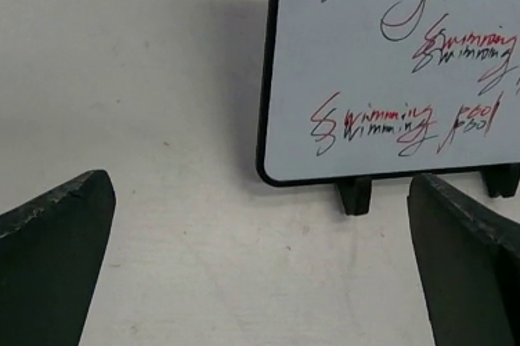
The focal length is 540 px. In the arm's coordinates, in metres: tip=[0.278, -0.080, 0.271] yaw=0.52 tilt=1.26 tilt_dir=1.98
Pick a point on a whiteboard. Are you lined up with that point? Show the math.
Whiteboard: pixel (440, 24)
Spot straight below the gripper: (149, 267)
Offset right in the picture ≈ 0.181 m
Offset up in the picture ≈ 0.169 m
Picture right, in the arm's axes = (cos(yaw), sin(yaw)) = (cos(0.52), sin(0.52)) = (0.868, 0.497)
Picture up, in the arm's axes = (-sin(yaw), cos(yaw)) = (-0.497, 0.868)
Move = offset right · picture right + offset up · picture up = 0.181 · (0.868, 0.497) + 0.169 · (-0.497, 0.868) = (0.073, 0.237) m
Goal = tip + move = (0.278, -0.080) + (0.073, 0.237) = (0.351, 0.157) m
Distance to move = √(0.073² + 0.237²) = 0.248 m
Lined up (within 0.02 m)? 0.248 ≥ 0.02, so no
